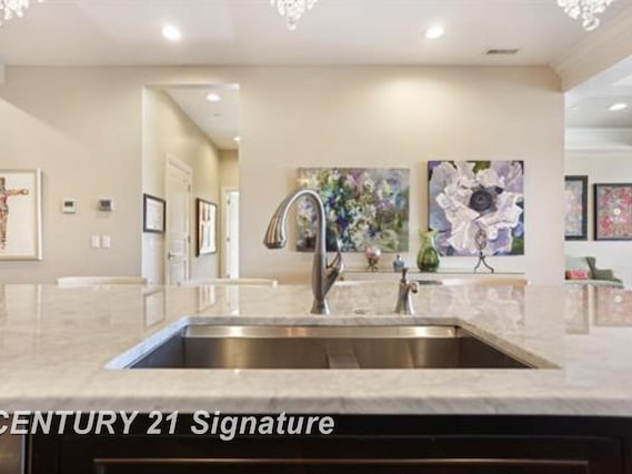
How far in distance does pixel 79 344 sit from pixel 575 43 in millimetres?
4417

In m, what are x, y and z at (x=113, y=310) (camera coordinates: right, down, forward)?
(-0.60, 0.22, 1.25)

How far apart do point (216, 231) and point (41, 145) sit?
3.78 m

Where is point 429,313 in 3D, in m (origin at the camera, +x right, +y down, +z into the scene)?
(0.32, 0.22, 1.23)

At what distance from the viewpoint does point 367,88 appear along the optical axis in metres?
4.24

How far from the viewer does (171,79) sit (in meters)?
4.17

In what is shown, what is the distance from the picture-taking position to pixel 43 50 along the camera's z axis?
3772 mm

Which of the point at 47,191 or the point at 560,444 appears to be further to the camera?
the point at 47,191

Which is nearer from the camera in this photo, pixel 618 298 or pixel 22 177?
pixel 618 298

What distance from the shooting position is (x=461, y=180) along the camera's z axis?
4.23m

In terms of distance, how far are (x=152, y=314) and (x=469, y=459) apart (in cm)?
90

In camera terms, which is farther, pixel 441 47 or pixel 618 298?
pixel 441 47

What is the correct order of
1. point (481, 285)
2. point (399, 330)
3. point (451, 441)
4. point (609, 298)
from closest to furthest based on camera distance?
point (451, 441)
point (399, 330)
point (609, 298)
point (481, 285)

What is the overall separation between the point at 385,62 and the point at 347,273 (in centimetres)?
209

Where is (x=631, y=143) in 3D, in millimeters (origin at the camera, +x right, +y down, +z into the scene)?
(5294, -1567, 7322)

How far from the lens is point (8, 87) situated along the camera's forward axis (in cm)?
406

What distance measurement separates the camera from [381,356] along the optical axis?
1183 millimetres

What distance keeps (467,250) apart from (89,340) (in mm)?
3912

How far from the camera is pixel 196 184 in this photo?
6.22 m

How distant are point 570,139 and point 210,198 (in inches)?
243

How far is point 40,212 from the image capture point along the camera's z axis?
4.06 meters

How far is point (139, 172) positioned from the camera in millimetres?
4125

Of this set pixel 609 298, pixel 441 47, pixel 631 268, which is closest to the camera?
pixel 609 298
